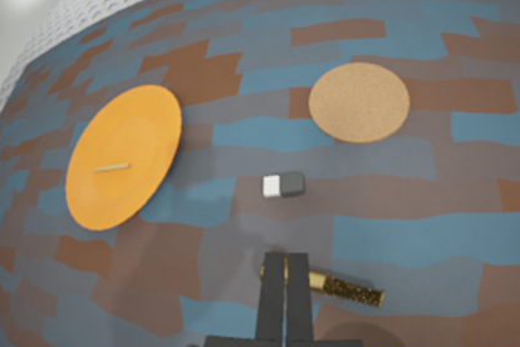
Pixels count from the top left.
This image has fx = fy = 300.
Question: With respect to the gripper, is the bolt seen at <338, 287> located on the left or on the right?
Answer: right

Question: Find the gripper displacement, left-right and up-down in the camera view, that aligns it with the coaster seen at <359, 103>. [centimetres]
Answer: right by 7 cm; up by 2 cm

Question: Does the end effector have to travel left to line up with the plate seen at <123, 141>?
Answer: yes

Question: What direction, left or right, puts the gripper in line with the driver bit seen at <112, 167>?
Answer: left

Question: how far the plug seen at <285, 185> from gripper fingers
[centimetres]
Answer: about 15 cm

